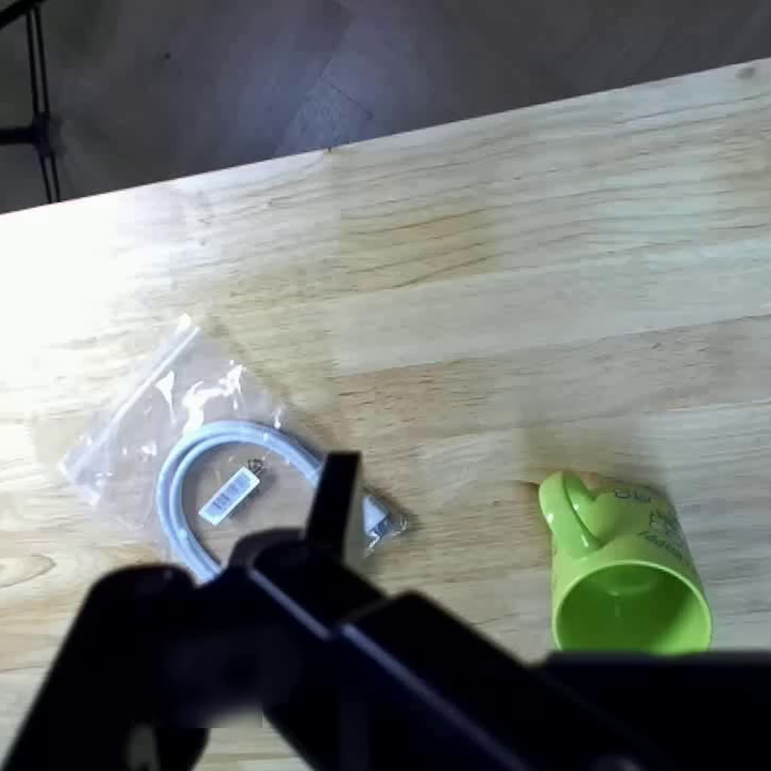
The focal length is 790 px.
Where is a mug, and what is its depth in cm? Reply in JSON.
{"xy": [625, 553], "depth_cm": 42.1}
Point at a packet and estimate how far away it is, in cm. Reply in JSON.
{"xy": [202, 451], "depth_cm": 52.4}
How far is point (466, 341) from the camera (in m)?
0.487
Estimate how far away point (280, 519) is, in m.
0.544
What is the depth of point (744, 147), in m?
0.429
